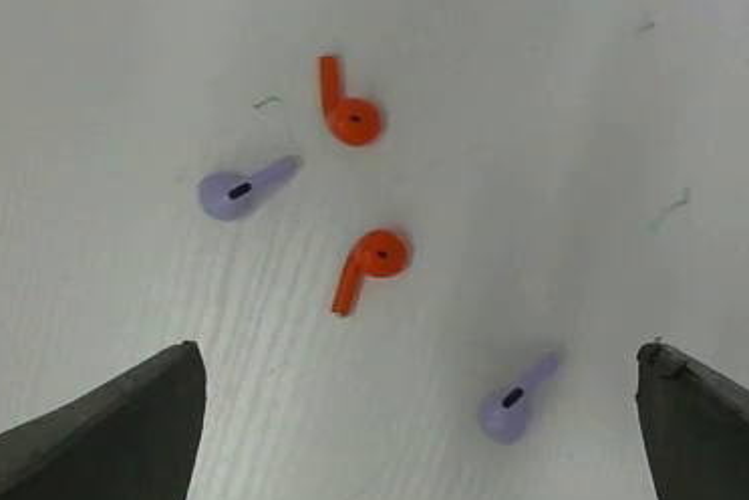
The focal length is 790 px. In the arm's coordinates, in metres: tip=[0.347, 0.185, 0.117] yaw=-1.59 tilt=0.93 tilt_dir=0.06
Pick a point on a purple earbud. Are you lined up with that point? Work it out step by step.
Purple earbud: at (506, 410)
Spot straight below the gripper: (453, 333)
Offset right in the image ≈ 0.016 m
Offset up in the image ≈ -0.023 m
Image right, in the arm's axes = (cos(yaw), sin(yaw)) = (cos(-1.59), sin(-1.59)) = (-0.019, -1.000)
Image up, in the arm's axes = (-sin(yaw), cos(yaw)) = (1.000, -0.019)
Move = offset right × image right + offset up × image up = 0.016 × (-0.019, -1.000) + (-0.023) × (1.000, -0.019) = (-0.023, -0.016) m
Target = tip + move = (0.347, 0.185) + (-0.023, -0.016) = (0.324, 0.169) m
Length of the move = √((-0.023)² + (-0.016)²) = 0.028 m
Lined up (within 0.02 m)? 0.028 ≥ 0.02, so no
